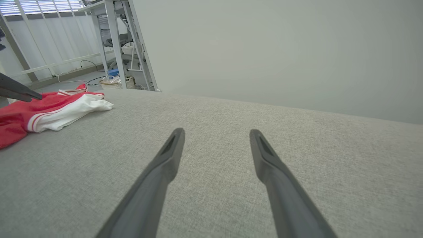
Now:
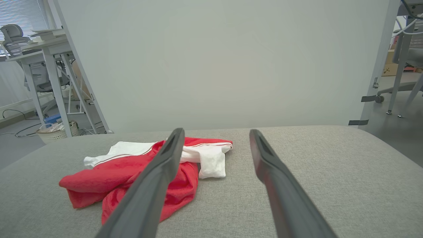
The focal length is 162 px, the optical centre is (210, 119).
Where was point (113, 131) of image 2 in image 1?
[161, 90]
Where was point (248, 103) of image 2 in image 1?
[360, 75]
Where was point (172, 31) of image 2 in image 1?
out of view
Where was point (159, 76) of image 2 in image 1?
[221, 20]
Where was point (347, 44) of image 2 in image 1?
out of view
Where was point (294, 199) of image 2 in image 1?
on the gripper
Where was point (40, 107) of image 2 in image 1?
[105, 60]
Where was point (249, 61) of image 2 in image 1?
out of view
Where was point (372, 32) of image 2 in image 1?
out of view
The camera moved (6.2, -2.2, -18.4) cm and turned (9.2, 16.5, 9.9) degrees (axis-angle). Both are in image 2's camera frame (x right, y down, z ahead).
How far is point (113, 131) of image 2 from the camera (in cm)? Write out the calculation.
Match in image 1: (161, 90)
Lens distortion: small
Corrected for the turn = (161, 90) rotated by (-9.2, -16.5, -9.9) degrees = (102, 128)
Shift in x = 102 - 113 = -11 px
Pixels from centre = 102 - 210 = -108 px
Depth = (focal length * move right - pixels from centre * move ahead) / shift = (162 * 6.2 - (-108) * (-18.4)) / (-11) = (1004.4 - 1987.2) / (-11) = -982.8 / (-11) = 89.3 cm
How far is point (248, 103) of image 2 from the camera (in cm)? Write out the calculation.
Match in image 1: (360, 75)
Lens distortion: too large to triangulate
Estimated depth ~ 65.0 cm
